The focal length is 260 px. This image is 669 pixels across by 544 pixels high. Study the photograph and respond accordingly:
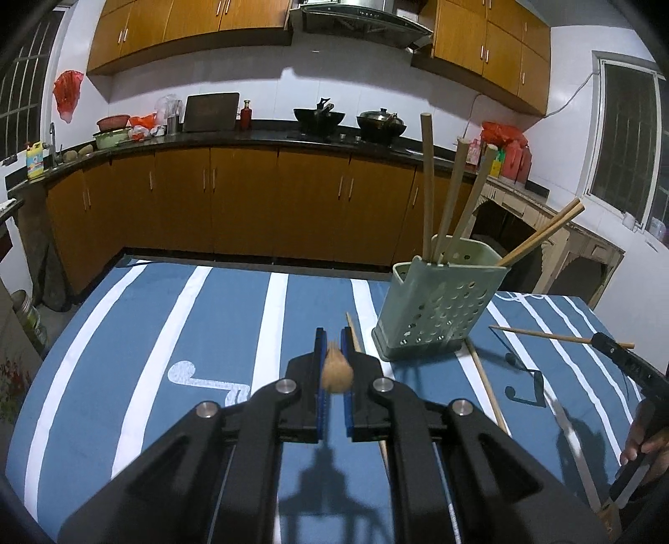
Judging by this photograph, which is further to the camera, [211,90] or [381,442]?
[211,90]

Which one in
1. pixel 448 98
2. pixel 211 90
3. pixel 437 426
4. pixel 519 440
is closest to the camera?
pixel 437 426

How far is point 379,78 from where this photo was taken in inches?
57.15

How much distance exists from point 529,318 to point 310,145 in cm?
121.5

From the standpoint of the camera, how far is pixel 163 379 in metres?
0.217

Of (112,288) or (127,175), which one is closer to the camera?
(112,288)

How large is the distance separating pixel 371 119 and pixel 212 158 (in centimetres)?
94.7

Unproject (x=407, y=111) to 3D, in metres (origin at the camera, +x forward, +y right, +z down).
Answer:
(1.597, 0.549, -1.208)

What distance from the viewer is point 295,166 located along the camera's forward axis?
126.4 centimetres

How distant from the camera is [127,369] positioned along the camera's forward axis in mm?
207

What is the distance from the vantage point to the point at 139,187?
118.3cm

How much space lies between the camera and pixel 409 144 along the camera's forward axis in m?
1.731

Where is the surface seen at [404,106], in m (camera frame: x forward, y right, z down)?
(1.570, 0.527, -1.244)

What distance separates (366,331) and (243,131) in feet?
5.507

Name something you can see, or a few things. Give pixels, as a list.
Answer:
- yellow bottle (34, 161)

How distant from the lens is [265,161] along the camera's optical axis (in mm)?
1230

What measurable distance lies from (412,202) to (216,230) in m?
1.183

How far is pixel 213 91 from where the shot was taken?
1378 millimetres
